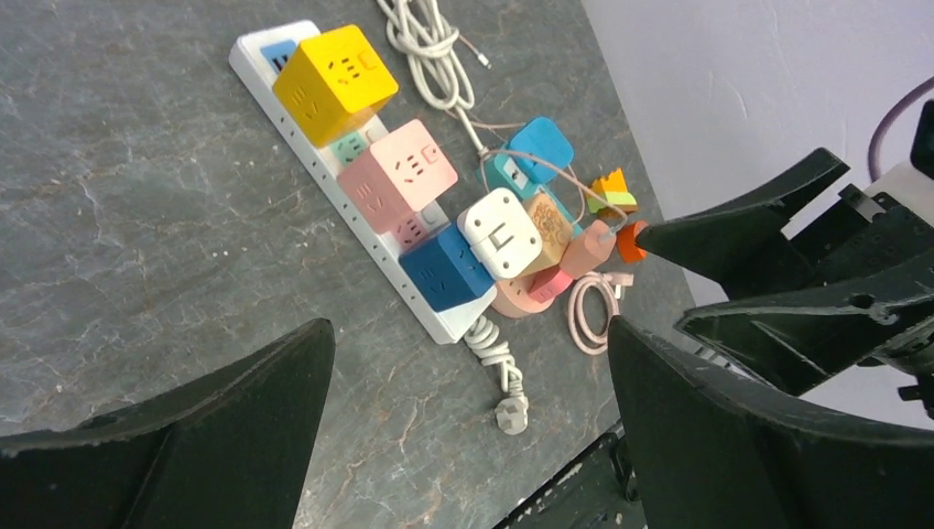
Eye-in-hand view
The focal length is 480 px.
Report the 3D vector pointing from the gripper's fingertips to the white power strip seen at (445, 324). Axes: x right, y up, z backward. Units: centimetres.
(-2.3, -3.2, -26.6)

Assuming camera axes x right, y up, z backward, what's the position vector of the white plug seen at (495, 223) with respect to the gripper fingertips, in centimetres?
(1.8, 5.2, -22.4)

